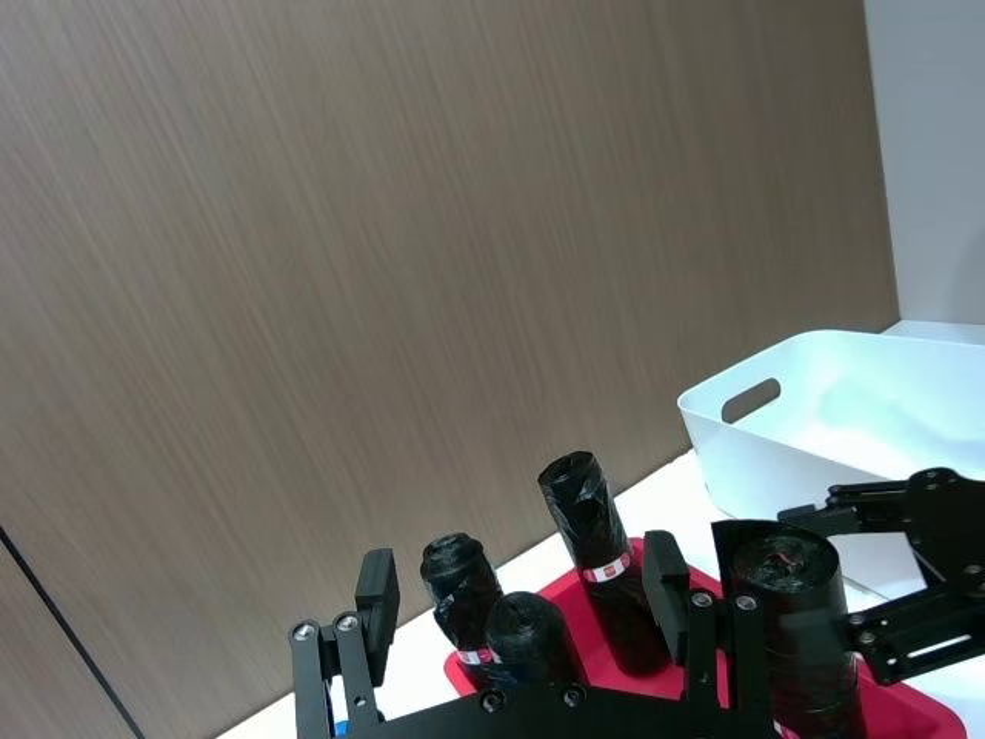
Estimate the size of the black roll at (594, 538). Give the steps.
Actual size ≈ 16.2 cm
Opposite edges: (563, 457), (647, 673)
Size in pixels = sqrt((647 - 563)^2 + (673 - 457)^2) = 232 px
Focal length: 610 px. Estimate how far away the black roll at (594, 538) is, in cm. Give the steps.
Distance = focal length * actual size / size in pixels = 610 * 16.2 / 232 = 42.6 cm
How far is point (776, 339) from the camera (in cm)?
75.2
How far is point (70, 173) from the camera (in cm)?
41.9
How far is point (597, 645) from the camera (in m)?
0.461
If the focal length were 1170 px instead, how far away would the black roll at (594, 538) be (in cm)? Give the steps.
Distance = focal length * actual size / size in pixels = 1170 * 16.2 / 232 = 81.7 cm
